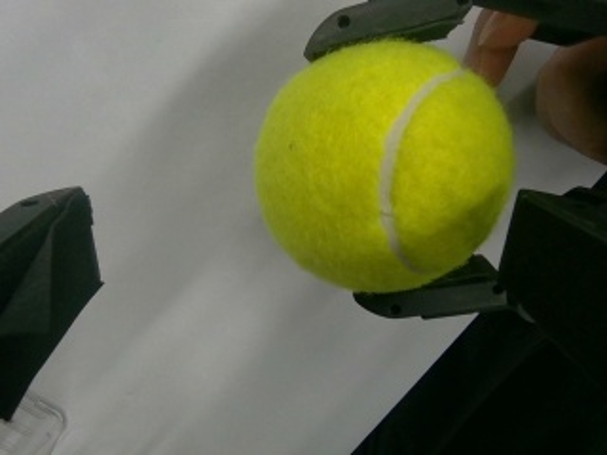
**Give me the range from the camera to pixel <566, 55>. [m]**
0.159 m

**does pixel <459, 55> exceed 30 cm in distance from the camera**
no

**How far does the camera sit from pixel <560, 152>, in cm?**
21.6 cm

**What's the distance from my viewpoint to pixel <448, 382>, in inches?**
10.2 in

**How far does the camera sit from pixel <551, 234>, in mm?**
74 mm

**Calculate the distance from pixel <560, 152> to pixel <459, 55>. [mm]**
75 mm

